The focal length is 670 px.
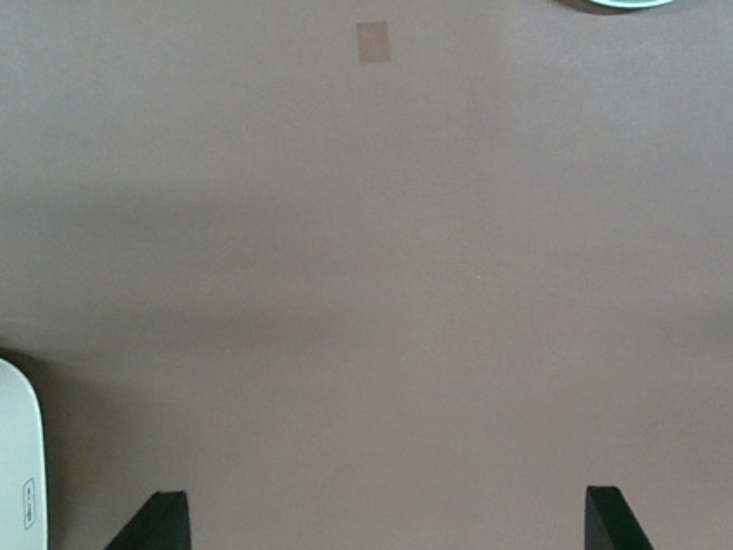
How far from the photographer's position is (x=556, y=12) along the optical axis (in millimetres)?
483

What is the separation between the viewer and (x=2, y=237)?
553 mm

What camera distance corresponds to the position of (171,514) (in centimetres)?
14.6

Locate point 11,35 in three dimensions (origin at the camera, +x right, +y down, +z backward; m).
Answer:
(-0.263, -0.179, -0.516)

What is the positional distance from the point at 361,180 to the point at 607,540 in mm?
421

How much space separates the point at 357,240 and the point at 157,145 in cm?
17.0

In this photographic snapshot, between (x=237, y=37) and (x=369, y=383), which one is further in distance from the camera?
(x=369, y=383)

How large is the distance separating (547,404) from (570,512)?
0.349ft

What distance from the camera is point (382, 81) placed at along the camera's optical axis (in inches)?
19.87

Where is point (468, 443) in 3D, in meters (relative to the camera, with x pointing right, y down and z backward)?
(0.088, 0.144, -0.571)

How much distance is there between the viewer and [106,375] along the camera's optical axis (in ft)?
1.886

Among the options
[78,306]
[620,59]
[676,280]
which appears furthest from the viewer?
[78,306]

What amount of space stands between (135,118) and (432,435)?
0.349 meters

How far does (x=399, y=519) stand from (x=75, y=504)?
0.915 feet

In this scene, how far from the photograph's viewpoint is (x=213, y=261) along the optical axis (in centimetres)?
54.6

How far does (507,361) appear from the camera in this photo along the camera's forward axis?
551mm

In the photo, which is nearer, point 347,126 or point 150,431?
point 347,126

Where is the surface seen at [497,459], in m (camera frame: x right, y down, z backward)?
(0.114, 0.159, -0.573)

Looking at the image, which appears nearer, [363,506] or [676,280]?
[676,280]

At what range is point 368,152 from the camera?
1.700 ft

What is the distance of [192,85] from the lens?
515 millimetres

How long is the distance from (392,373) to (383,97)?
8.80 inches

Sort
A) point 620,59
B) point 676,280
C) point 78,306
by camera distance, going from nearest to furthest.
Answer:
point 620,59, point 676,280, point 78,306
